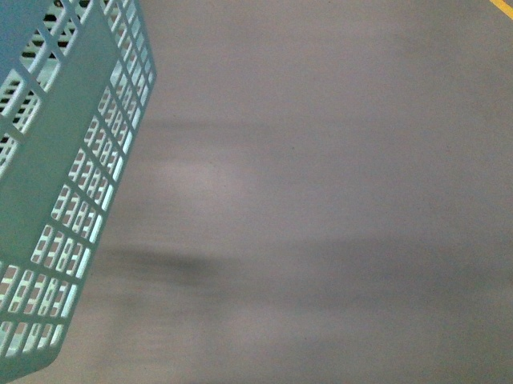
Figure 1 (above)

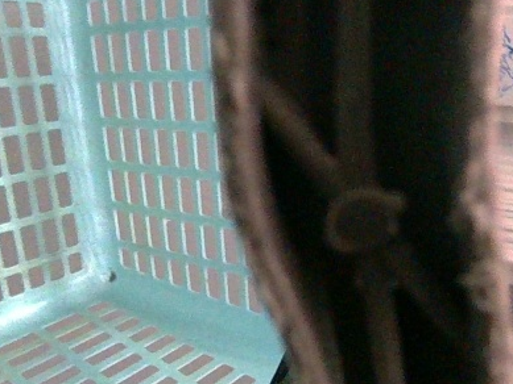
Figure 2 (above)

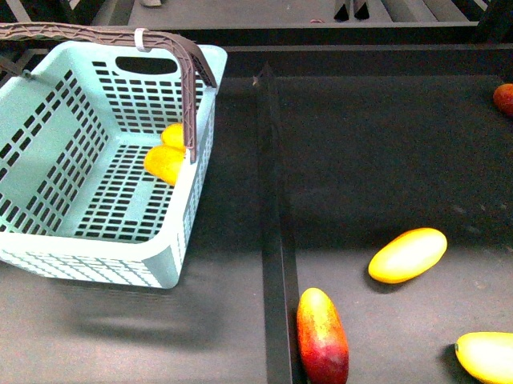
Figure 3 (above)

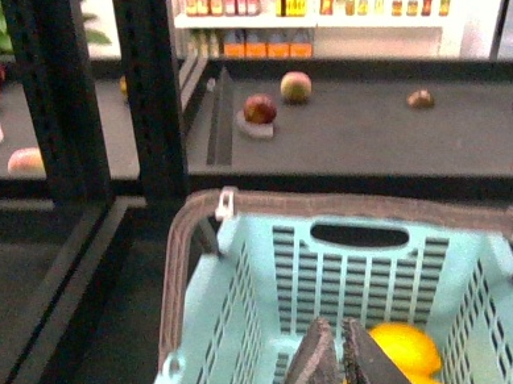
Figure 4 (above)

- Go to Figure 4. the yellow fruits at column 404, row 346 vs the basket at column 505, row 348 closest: the basket
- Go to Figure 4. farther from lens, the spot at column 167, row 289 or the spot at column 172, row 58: the spot at column 172, row 58
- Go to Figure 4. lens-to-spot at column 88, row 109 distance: 82.3 centimetres
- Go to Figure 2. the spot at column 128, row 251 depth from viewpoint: 33.7 centimetres
